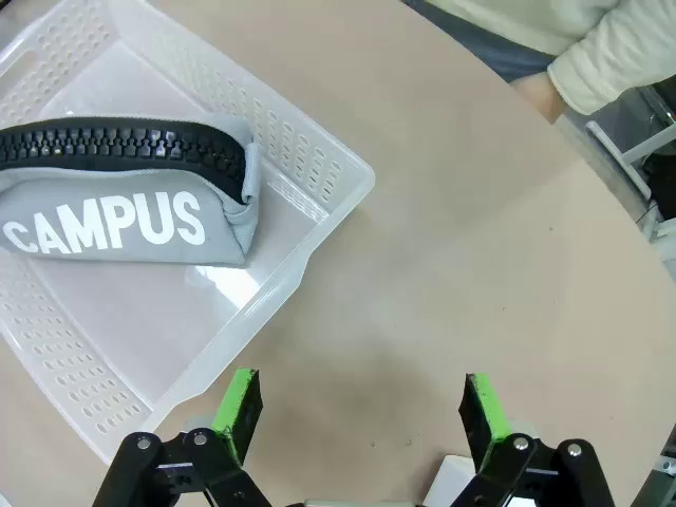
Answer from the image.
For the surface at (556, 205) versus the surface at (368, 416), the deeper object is the surface at (556, 205).
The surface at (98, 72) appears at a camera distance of 263 mm.
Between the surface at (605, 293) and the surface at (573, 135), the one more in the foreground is the surface at (605, 293).
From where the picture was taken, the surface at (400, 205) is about 283 mm away.
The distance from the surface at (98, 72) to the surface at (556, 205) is 427 mm.
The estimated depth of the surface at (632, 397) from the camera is 285 mm.
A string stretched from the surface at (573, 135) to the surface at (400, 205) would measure 1179 mm.
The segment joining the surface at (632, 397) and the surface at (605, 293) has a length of 117 mm.
